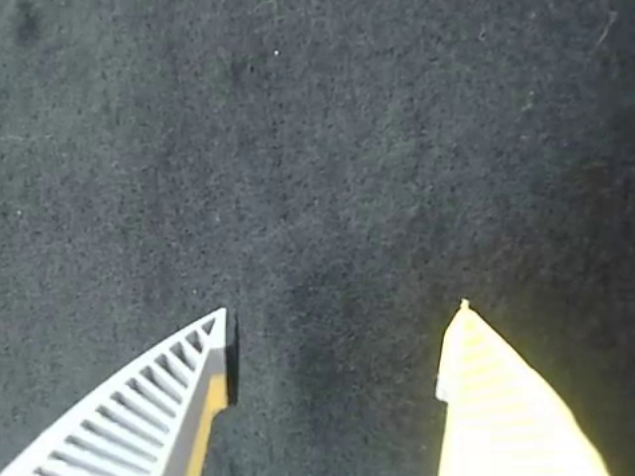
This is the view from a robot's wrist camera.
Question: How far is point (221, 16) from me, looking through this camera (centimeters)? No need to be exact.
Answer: I'd say 14 centimeters.

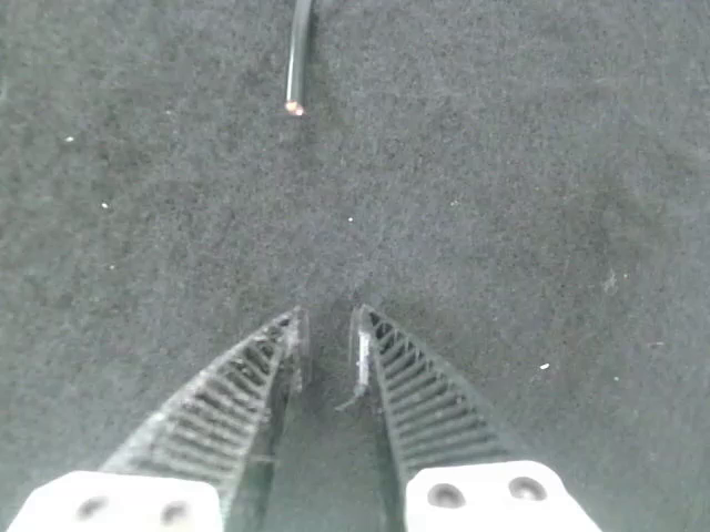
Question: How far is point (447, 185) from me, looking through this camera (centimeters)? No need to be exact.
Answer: I'd say 14 centimeters.

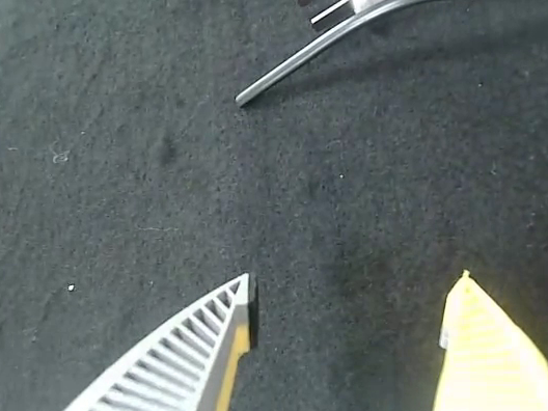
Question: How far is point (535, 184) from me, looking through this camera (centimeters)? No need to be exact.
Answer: I'd say 13 centimeters.

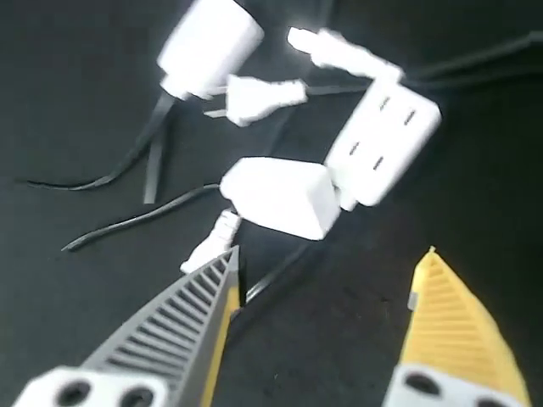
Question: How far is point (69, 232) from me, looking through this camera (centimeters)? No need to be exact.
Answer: I'd say 25 centimeters.

